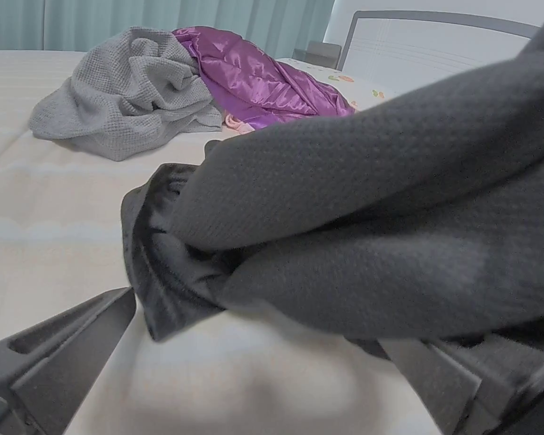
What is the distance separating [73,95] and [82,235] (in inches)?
6.37

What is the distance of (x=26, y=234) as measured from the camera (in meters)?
0.11

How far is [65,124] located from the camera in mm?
172

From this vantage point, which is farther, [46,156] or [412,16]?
[412,16]

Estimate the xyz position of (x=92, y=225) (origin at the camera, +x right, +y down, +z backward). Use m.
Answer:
(-0.115, 0.009, -0.135)

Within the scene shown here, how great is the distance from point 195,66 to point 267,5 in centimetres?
133.3

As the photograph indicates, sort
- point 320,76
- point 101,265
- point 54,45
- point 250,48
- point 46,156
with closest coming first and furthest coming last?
1. point 101,265
2. point 46,156
3. point 250,48
4. point 320,76
5. point 54,45

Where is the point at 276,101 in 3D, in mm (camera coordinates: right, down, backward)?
(8, -166, -326)

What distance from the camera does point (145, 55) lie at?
201mm

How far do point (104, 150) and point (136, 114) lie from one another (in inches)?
1.99

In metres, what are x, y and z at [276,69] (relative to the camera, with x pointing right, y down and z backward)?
(0.010, -0.228, -0.335)

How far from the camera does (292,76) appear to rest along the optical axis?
1.096 ft

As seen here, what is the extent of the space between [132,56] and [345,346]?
29.2 cm

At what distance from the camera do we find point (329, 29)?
4.074 feet

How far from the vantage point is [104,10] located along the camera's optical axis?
0.81m

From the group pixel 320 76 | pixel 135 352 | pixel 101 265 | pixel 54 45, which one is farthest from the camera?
pixel 54 45

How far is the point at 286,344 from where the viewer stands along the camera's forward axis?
12.1 cm

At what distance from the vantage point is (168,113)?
0.23m

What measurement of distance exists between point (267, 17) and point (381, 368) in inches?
63.85

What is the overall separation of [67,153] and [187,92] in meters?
0.15

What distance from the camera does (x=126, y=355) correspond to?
3.60 inches

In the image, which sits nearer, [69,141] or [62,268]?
[62,268]

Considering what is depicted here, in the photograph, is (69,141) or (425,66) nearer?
(69,141)
